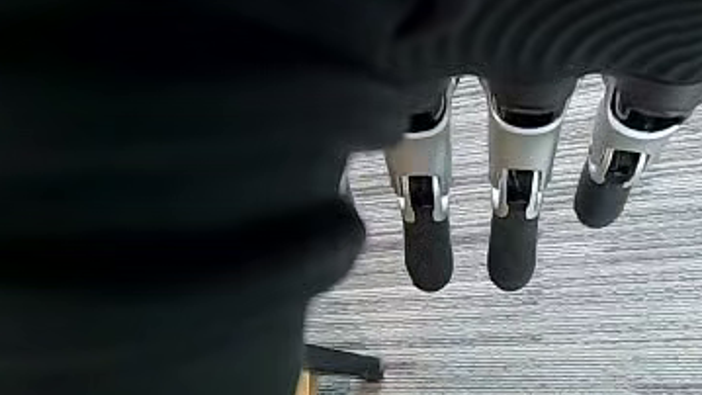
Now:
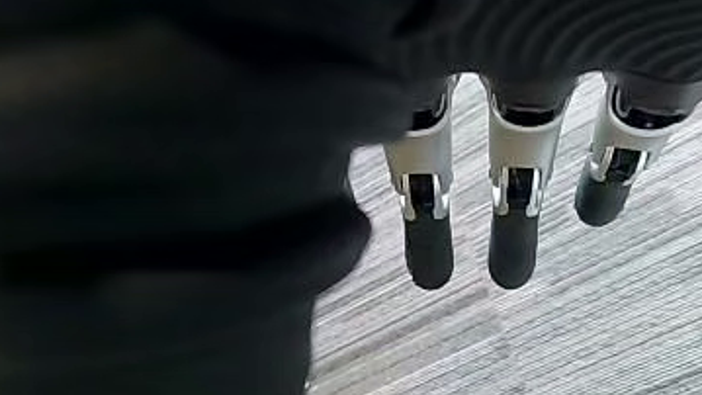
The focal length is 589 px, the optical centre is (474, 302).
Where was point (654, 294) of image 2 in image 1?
[700, 298]
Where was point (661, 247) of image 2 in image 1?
out of view
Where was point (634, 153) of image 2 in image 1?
on the gripper
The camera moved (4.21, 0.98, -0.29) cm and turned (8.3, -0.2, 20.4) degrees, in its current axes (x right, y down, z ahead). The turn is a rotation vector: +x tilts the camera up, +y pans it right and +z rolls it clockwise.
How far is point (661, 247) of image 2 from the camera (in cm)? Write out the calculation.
Match in image 1: out of view, so can't triangulate
Estimated depth ≈ 55.4 cm
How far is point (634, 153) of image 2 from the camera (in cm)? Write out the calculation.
Match in image 1: it moves with the camera, so can't triangulate
Estimated depth ≈ 15.1 cm
